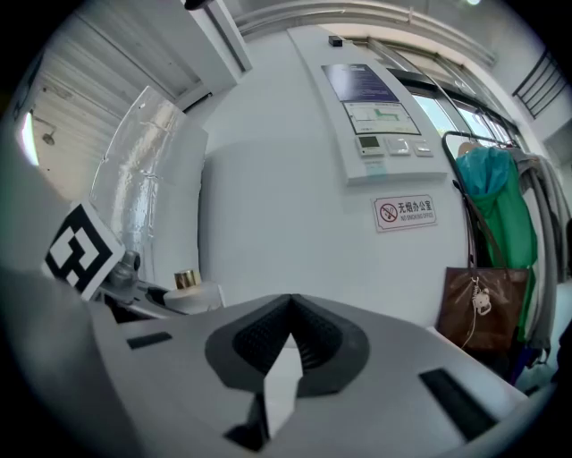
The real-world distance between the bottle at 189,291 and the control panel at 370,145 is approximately 58 centimetres.
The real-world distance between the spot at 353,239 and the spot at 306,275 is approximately 19 centimetres.
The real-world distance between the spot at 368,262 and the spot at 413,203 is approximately 27 centimetres.
